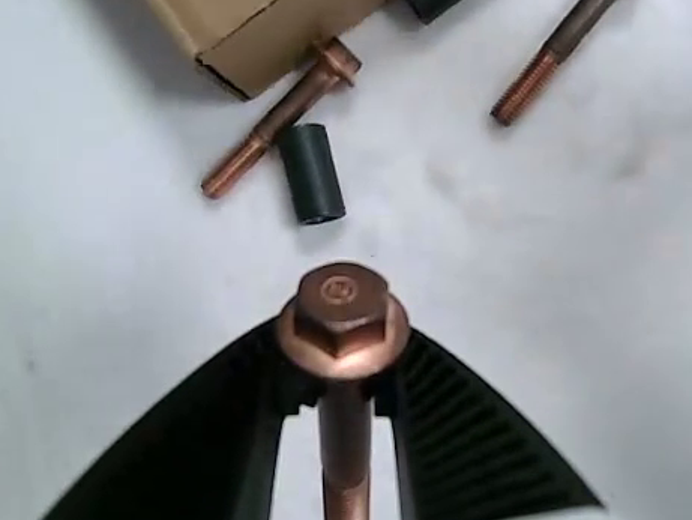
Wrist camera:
Q1. Measured from the camera, is the point at (392, 217) farther than the bolt seen at (342, 322)?
A1. yes

Q2. How far are the bolt seen at (342, 322) and the point at (392, 217) from each other?
A2. 13.3 cm

Q3. Give me the range from the camera to the point at (542, 367).
A3. 23.2 cm

